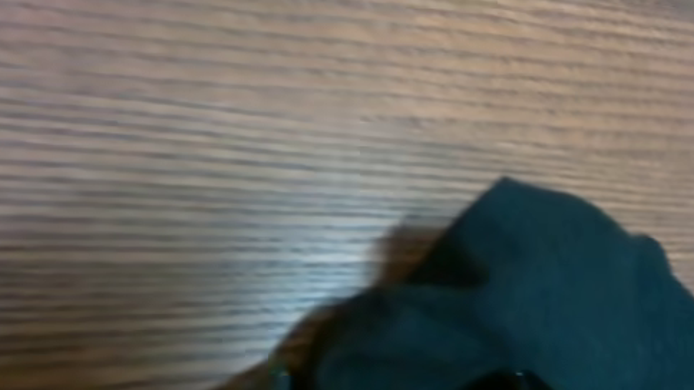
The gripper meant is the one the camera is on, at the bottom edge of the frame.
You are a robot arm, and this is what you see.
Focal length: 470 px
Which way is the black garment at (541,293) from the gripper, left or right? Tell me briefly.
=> From what I can see, right.
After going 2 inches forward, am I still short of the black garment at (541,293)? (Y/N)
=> N
